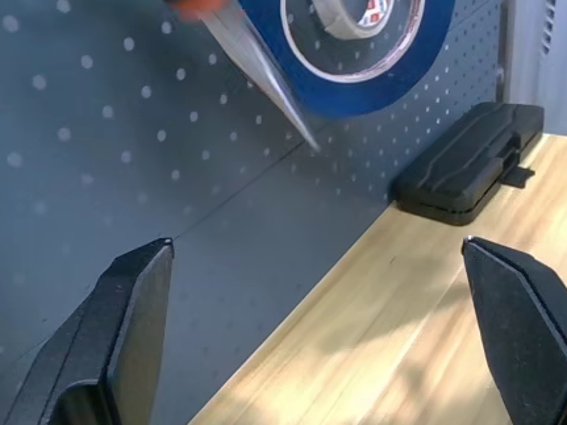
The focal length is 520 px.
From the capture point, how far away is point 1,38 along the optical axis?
0.613ft

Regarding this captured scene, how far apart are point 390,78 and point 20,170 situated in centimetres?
19.9

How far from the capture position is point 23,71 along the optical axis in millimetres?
193

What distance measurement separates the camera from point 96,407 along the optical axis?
0.08m

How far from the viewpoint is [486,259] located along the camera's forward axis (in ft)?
0.37

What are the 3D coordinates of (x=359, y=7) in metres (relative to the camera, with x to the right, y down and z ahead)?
(0.055, -0.149, 0.381)

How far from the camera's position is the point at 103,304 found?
0.10 m

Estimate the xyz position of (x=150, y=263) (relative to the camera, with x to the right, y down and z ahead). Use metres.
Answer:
(-0.029, 0.011, 0.113)

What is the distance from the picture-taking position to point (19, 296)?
21.1 centimetres

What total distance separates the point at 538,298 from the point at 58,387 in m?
0.08

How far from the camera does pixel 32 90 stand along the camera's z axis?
0.645 feet

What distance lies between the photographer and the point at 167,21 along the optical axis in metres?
0.24

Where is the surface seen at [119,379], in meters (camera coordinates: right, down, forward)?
(-0.027, 0.028, 0.085)

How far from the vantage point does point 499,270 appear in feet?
0.35
